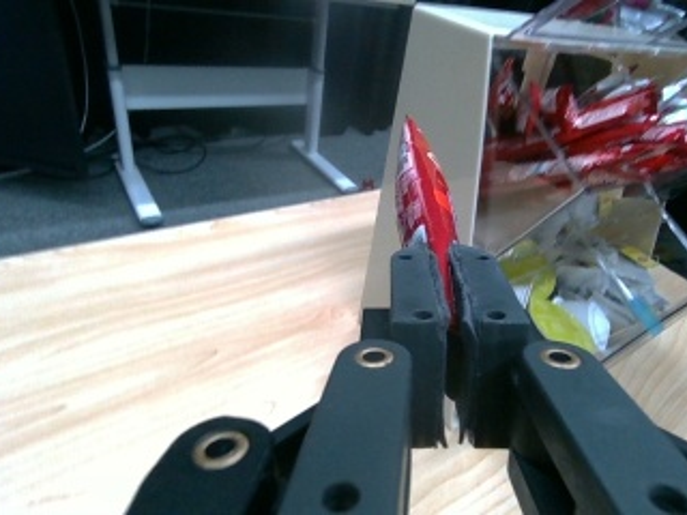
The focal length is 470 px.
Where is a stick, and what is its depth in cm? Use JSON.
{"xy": [426, 202], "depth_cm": 13.2}
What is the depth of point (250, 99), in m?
1.858
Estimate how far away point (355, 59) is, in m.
2.263
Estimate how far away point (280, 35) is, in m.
1.919
